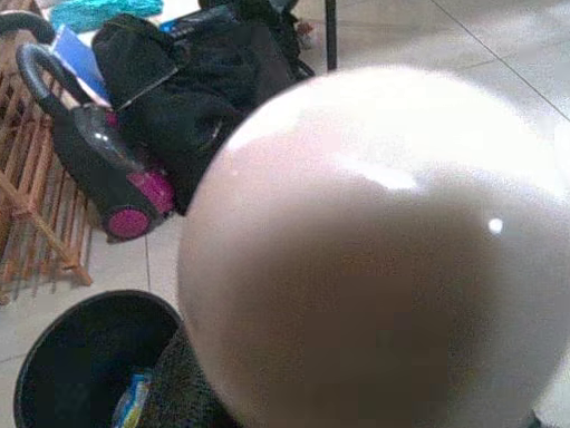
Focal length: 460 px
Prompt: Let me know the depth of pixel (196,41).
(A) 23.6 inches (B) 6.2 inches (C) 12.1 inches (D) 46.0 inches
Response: D

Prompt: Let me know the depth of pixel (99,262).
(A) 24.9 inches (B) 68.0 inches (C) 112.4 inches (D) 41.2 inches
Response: D

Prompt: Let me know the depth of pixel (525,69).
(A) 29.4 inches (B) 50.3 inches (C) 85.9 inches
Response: B

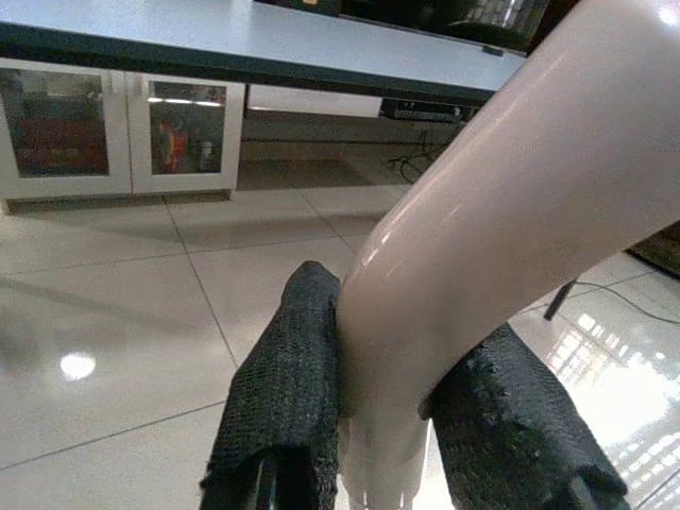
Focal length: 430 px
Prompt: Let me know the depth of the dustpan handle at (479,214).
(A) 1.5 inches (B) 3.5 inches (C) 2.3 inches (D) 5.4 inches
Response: C

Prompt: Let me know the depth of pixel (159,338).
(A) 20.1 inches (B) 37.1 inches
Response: B

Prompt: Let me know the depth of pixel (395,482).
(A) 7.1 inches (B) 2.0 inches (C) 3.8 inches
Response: C

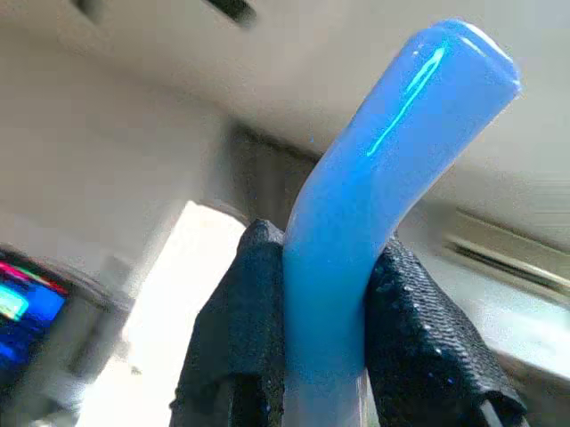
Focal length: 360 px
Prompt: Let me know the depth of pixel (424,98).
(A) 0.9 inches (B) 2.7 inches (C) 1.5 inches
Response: B

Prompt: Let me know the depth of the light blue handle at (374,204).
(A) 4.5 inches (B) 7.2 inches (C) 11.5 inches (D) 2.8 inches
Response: D

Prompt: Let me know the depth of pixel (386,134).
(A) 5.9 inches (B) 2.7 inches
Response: B

